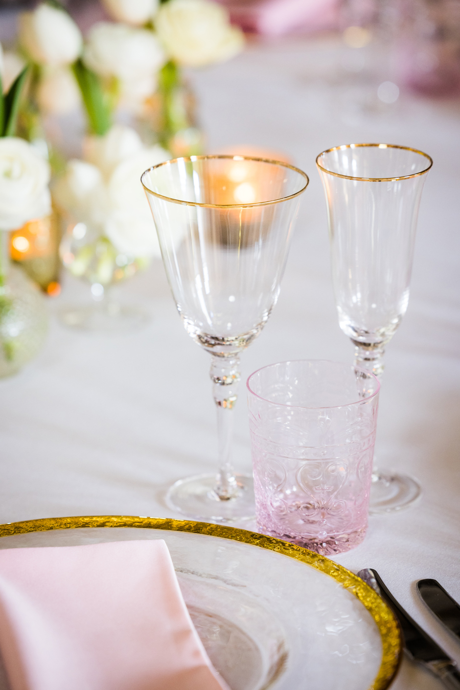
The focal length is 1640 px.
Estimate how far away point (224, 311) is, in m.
1.039
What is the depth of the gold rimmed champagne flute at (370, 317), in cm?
106.2
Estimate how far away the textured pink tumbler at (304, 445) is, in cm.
100.9
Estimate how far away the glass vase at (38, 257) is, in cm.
135.3
